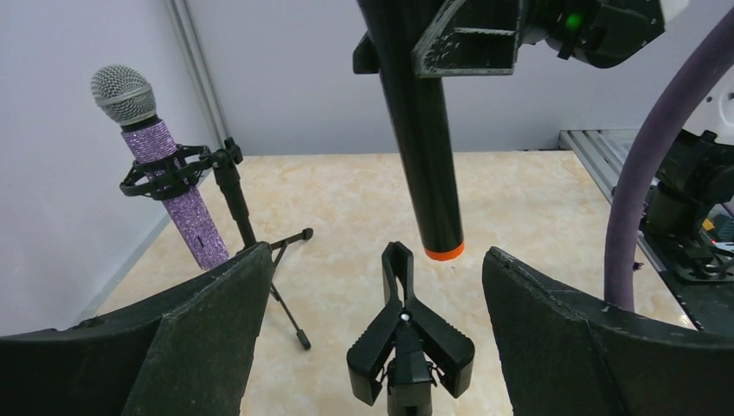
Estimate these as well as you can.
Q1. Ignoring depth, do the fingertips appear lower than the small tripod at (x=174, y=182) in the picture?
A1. yes

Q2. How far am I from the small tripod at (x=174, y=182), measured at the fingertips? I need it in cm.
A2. 31.1 cm

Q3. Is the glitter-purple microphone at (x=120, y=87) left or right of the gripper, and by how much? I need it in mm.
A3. 234 mm to the left

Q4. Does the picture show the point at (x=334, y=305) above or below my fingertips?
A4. below

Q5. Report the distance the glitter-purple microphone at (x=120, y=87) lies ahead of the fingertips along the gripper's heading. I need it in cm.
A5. 22.4 cm

